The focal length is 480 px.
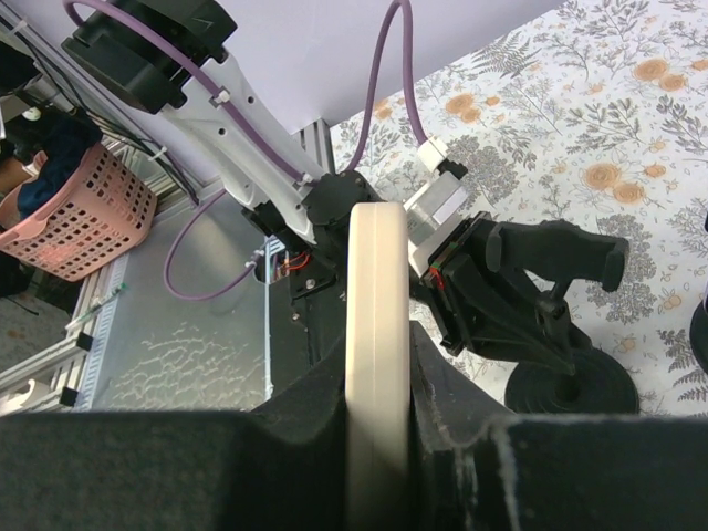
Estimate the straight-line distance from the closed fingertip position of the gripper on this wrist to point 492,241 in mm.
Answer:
181

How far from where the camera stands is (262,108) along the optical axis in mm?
386

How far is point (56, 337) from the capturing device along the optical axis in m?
2.292

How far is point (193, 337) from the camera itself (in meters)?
0.741

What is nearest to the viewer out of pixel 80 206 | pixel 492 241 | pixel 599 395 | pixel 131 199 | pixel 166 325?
pixel 492 241

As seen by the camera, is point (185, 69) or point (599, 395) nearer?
point (185, 69)

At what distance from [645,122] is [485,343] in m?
0.380

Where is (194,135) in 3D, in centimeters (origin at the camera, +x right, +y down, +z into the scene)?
(-12.4, -10.2, 38.3)

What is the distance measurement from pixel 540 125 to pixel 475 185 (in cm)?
12.2

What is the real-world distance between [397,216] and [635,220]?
487mm

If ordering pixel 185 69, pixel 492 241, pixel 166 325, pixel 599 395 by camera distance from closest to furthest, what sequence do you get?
pixel 492 241 < pixel 185 69 < pixel 599 395 < pixel 166 325

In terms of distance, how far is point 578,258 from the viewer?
267 mm

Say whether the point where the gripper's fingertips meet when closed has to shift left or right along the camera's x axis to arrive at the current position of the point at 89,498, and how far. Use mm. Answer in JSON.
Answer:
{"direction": "left", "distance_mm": 27}

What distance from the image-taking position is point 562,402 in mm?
409

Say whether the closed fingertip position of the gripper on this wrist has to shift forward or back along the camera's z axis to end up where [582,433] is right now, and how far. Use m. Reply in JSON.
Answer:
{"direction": "back", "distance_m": 0.117}

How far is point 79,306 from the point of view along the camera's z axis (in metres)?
0.975

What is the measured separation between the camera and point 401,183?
2.318 ft

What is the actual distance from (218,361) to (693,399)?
565mm

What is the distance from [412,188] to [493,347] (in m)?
0.360

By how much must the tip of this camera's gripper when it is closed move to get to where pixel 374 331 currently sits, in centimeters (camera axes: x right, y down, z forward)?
(-0.6, -0.8, -6.0)

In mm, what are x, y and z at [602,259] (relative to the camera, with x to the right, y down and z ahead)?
(140, -4, 258)

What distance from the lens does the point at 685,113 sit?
1.732 ft

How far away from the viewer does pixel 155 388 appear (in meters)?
0.720

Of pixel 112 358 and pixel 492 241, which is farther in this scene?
pixel 112 358

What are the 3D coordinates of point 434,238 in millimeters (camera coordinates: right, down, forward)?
(58, -20, 340)

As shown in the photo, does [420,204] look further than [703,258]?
No

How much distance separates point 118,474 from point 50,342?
262.7cm
